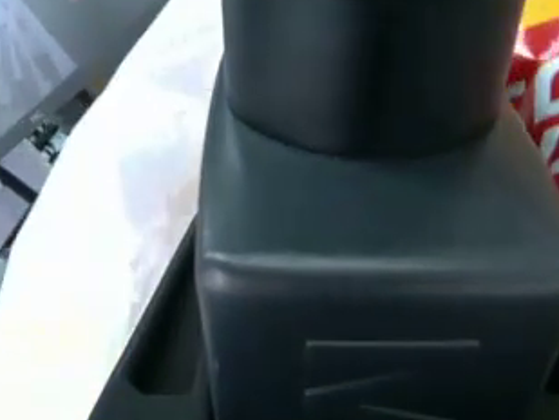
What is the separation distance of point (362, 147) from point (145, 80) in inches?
4.25

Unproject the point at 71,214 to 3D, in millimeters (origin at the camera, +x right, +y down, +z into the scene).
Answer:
(-48, 1, 137)

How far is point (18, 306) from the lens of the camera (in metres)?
0.12

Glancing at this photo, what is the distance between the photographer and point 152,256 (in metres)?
0.15

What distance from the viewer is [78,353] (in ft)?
0.42

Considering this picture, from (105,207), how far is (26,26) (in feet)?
1.48

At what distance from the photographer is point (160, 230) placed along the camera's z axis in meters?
0.15

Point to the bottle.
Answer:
(380,279)

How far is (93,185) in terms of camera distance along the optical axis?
14.3 cm

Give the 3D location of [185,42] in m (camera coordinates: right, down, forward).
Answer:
(-0.026, -0.046, 0.167)

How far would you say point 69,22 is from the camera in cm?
51.3

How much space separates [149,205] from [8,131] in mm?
510

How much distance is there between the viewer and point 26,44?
21.17 inches

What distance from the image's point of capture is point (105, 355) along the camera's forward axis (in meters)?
0.13

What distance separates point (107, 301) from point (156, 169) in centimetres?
3.7
